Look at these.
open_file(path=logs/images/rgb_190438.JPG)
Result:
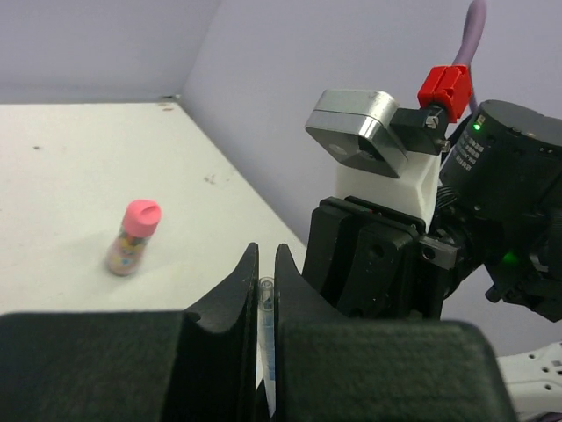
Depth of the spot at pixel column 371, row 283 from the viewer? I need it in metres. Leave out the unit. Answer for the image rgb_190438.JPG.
0.161
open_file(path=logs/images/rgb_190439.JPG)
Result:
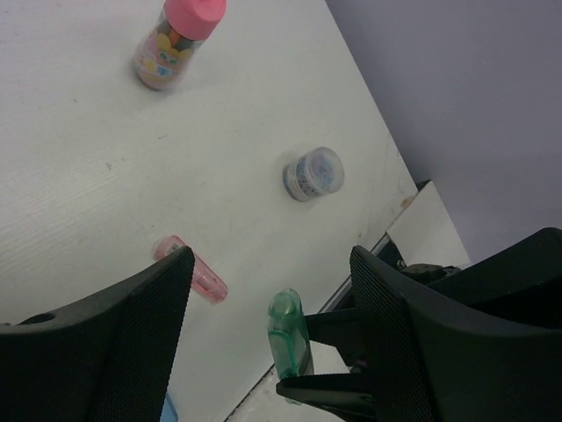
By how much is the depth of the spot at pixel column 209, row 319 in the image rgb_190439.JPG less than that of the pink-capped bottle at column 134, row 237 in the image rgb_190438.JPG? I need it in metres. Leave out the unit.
0.087
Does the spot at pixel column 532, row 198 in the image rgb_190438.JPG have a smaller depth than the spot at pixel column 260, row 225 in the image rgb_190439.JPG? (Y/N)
Y.
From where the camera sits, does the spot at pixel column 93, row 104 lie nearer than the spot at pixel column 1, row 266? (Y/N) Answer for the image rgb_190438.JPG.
N.
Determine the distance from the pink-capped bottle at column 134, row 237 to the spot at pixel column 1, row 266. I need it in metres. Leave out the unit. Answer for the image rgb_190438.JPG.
0.160
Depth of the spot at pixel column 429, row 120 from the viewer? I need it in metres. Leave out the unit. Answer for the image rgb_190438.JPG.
0.141
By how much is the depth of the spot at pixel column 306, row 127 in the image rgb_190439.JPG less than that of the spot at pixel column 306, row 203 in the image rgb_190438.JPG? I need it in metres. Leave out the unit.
0.300
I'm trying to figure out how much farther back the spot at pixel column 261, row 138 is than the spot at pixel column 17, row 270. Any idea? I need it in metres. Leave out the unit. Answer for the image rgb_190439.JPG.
0.175
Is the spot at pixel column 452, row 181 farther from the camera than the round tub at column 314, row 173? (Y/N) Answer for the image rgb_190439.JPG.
Y.
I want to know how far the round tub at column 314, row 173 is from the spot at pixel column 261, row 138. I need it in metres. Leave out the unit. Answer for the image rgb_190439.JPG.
0.083
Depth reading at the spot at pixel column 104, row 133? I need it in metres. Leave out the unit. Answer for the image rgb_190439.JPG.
0.320
